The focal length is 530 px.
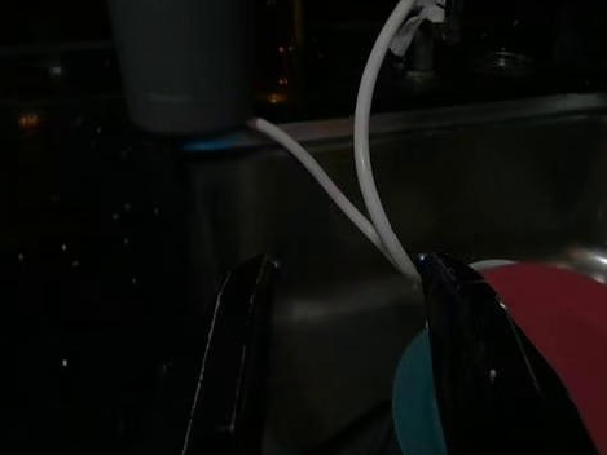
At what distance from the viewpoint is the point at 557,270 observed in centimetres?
43.0

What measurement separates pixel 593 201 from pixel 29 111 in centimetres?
57.9

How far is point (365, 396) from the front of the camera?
44.7cm

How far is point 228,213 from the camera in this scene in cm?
44.9

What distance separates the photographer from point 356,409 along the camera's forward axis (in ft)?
1.435

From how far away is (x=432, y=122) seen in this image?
0.501 m

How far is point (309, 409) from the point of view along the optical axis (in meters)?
0.436

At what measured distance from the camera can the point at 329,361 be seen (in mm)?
473

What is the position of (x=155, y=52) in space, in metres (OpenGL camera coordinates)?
(-0.108, 0.128, -0.380)

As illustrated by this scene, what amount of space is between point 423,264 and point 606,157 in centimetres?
54.4

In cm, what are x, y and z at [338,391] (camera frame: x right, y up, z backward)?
(3.0, -13.9, -45.0)

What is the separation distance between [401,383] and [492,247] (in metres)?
0.223

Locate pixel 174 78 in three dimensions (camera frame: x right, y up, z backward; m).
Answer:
(-0.097, 0.112, -0.389)

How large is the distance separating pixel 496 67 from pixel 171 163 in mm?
375

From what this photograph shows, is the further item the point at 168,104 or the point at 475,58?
the point at 475,58

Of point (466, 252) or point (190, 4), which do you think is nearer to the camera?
point (190, 4)

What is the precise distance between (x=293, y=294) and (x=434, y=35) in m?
0.282

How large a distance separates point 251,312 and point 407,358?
366 millimetres

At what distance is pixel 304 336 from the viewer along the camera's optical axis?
494 millimetres

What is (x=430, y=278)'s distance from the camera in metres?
0.100
